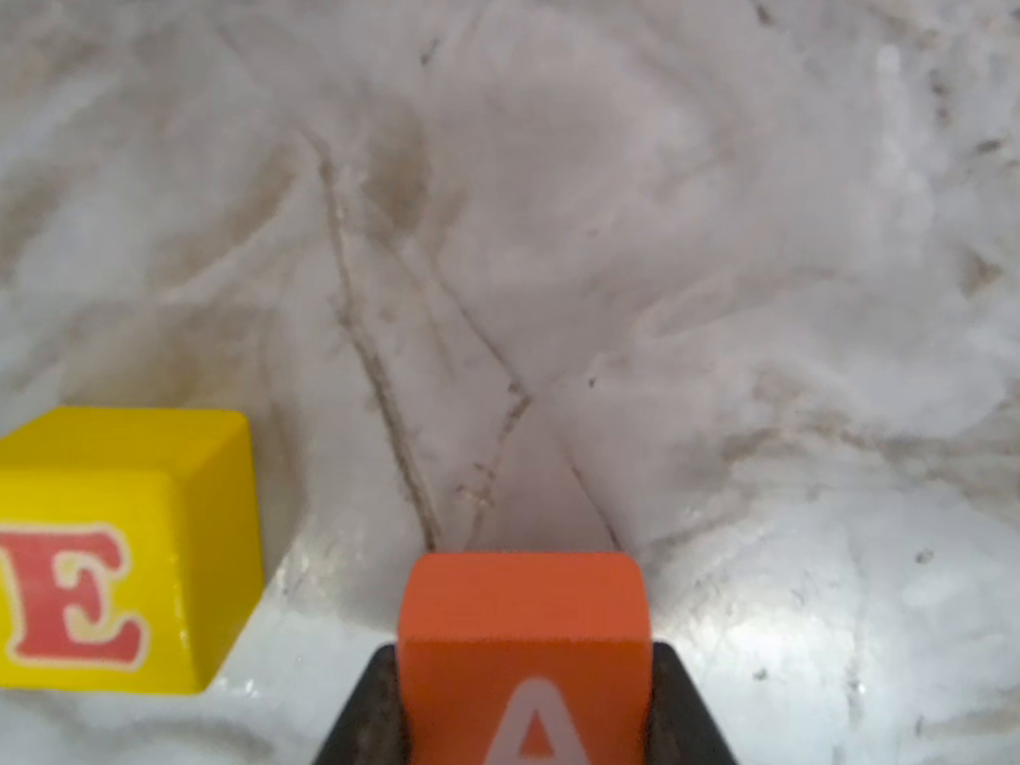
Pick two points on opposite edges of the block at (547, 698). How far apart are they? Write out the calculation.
True size ≈ 2.9 cm
Opposite edges: (403, 697), (647, 699)
Apparent size = √((647 − 403)² + (699 − 697)²) = 244 px
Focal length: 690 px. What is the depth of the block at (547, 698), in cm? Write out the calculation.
Distance = focal length × true size / apparent size = 690 × 2.9 / 244 = 8.2 cm
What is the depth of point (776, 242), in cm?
8.9
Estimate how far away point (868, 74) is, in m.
0.083
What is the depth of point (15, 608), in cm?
8.3
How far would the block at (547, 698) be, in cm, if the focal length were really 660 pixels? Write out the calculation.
Distance = focal length × true size / apparent size = 660 × 2.9 / 244 = 7.8 cm
